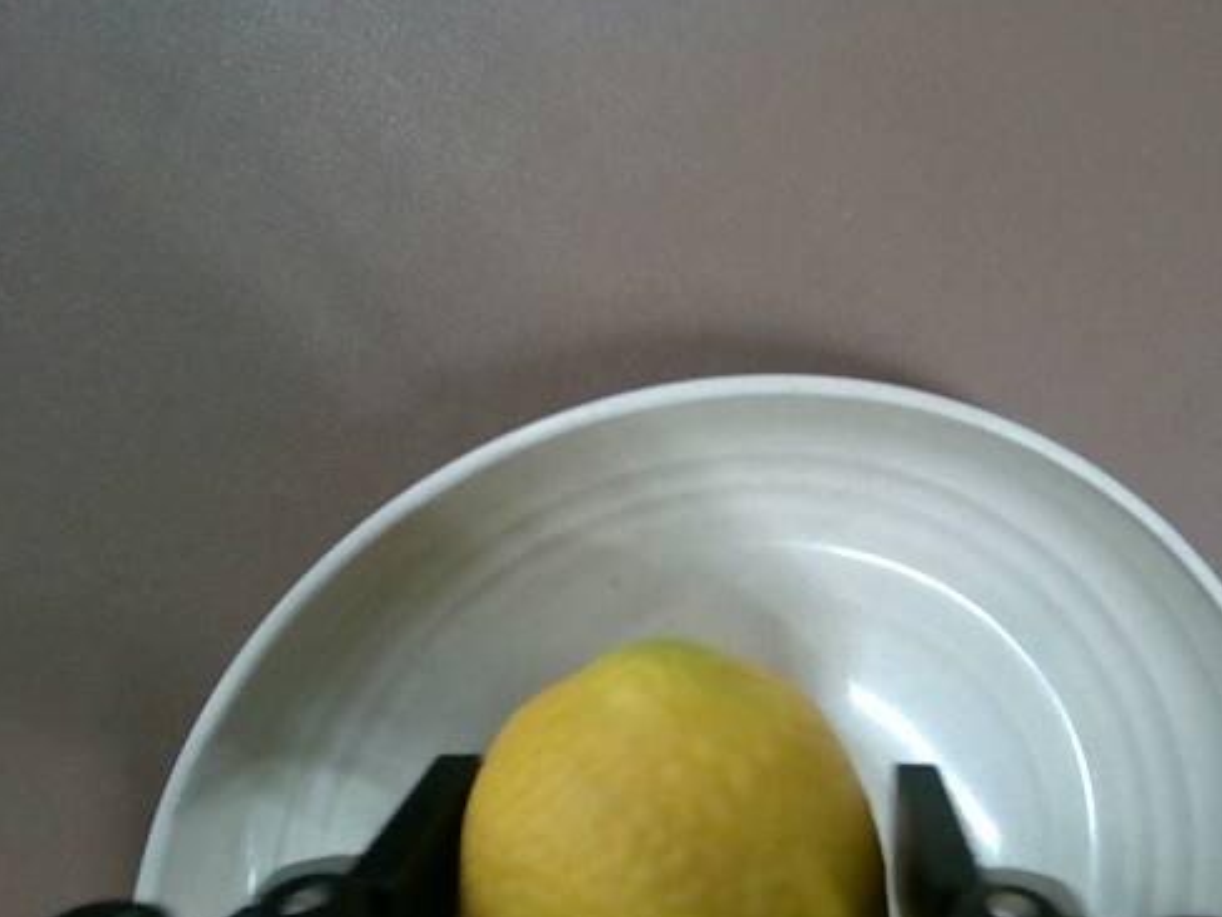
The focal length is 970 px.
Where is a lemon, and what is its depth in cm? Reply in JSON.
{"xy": [677, 873], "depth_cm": 11.8}
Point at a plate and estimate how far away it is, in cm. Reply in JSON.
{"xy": [987, 615], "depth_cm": 17.5}
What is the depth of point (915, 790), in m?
0.143
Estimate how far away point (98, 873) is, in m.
0.167
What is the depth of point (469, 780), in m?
0.150
